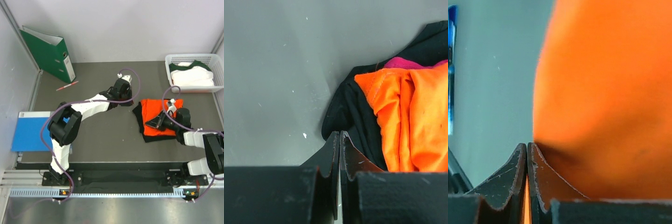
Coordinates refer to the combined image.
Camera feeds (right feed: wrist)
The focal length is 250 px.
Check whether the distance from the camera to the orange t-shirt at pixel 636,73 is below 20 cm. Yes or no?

Yes

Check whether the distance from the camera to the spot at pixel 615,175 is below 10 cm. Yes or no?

No

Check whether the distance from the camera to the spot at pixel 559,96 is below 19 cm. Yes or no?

Yes

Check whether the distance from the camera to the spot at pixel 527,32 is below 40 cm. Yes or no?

Yes

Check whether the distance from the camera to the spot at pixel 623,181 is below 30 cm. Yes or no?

Yes

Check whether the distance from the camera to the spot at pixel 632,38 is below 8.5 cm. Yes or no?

No

